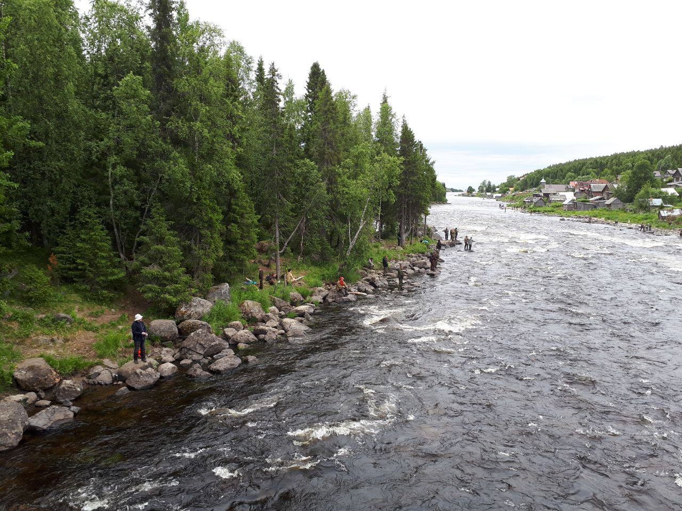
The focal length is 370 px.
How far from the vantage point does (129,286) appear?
24109mm

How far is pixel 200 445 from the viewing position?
43.3 feet

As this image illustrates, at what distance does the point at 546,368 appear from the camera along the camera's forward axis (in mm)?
19312

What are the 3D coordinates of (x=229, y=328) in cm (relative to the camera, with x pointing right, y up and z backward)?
(-699, -458, -2341)

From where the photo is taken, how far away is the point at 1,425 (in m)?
12.8

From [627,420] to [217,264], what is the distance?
24.9 metres

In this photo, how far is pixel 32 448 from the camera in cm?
1277

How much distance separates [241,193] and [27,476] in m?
20.8

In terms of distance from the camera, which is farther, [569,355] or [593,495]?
[569,355]

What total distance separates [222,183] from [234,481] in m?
20.4

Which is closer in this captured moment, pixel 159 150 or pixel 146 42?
pixel 159 150

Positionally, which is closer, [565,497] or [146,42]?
[565,497]

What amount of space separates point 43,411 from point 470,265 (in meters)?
43.5

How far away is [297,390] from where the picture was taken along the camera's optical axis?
1700 centimetres

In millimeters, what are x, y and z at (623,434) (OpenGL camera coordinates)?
(10568, -6683, -13898)

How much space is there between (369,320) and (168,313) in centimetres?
1346

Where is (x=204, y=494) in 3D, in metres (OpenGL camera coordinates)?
(-4.05, -7.13, -11.07)

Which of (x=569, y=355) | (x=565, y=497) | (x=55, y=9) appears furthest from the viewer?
(x=55, y=9)

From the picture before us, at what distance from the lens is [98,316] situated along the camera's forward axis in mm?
21109

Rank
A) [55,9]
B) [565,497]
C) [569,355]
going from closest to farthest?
1. [565,497]
2. [569,355]
3. [55,9]

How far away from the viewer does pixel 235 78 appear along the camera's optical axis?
3238 centimetres

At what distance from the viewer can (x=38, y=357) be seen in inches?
658

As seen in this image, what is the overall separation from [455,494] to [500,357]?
10772mm
